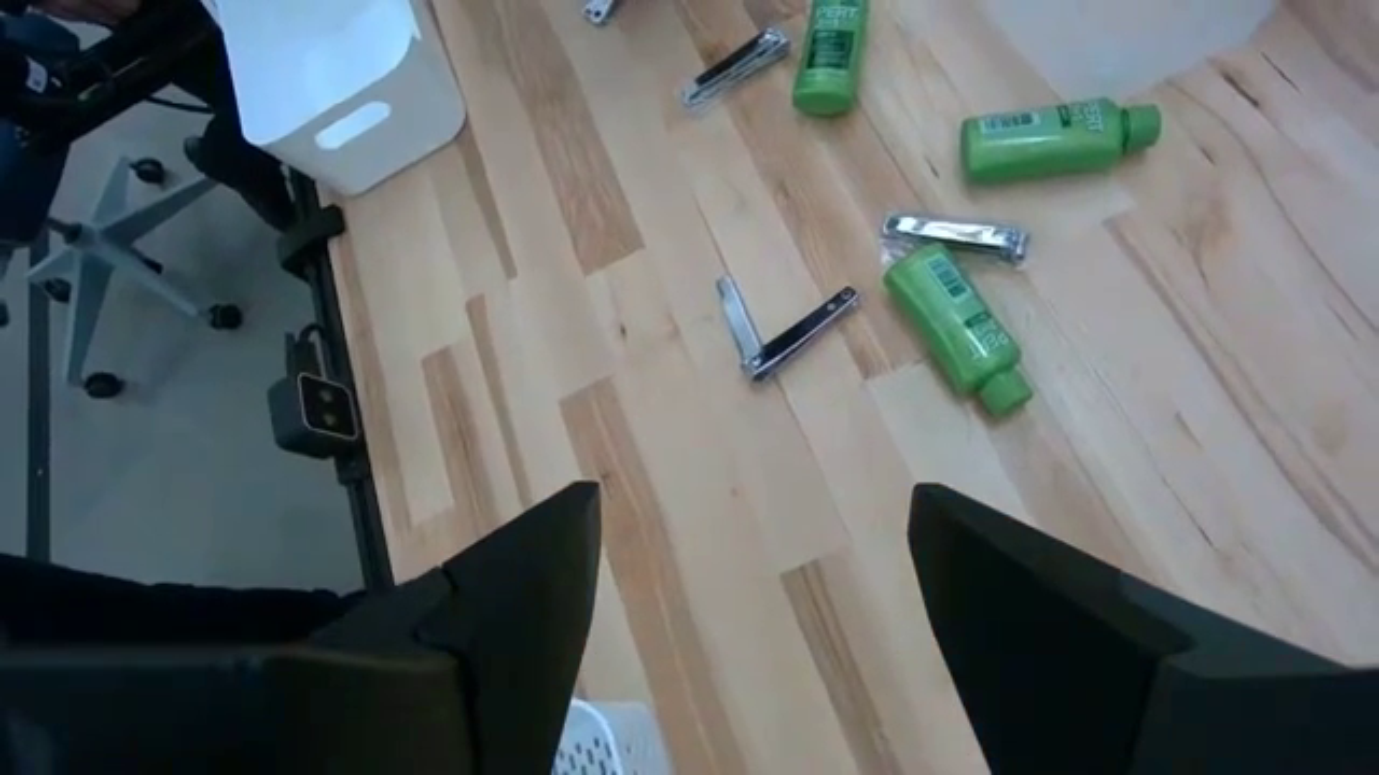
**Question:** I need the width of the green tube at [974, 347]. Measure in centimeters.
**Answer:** 3.6 centimeters

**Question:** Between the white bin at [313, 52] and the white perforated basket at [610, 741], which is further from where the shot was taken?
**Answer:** the white bin

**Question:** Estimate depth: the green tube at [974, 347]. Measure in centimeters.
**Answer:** 36.1 centimeters

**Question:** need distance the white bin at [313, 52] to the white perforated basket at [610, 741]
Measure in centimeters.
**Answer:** 59.0 centimeters

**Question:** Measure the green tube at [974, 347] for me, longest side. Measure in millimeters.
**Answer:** 100 millimeters

